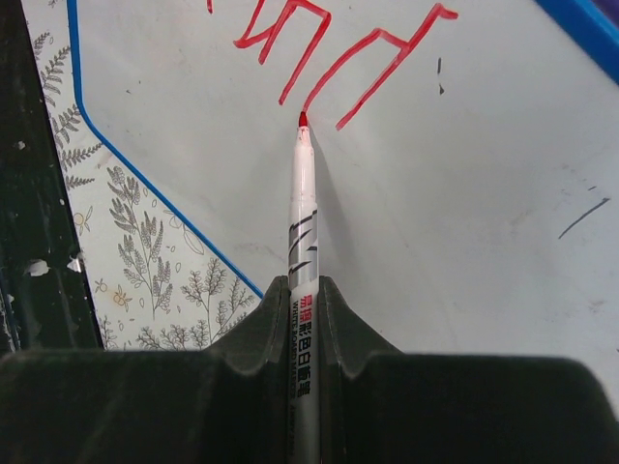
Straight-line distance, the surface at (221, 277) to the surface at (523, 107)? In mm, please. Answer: 209 millimeters.
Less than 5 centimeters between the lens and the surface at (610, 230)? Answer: Nope.
